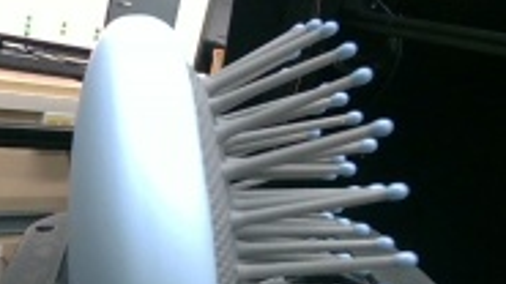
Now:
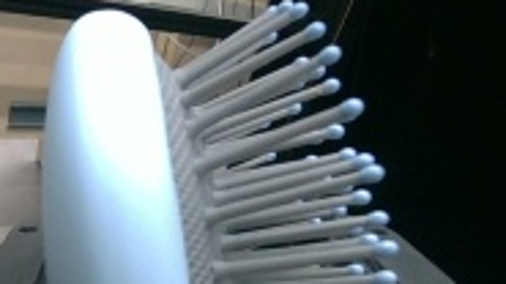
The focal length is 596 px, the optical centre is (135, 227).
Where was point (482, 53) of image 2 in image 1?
[407, 158]
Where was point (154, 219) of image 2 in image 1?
moved
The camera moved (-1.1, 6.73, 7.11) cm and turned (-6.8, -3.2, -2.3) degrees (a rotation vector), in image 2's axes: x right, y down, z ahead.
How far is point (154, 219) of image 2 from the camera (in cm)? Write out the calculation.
Match in image 1: it moved, so can't triangulate
Estimated depth ≈ 7.1 cm
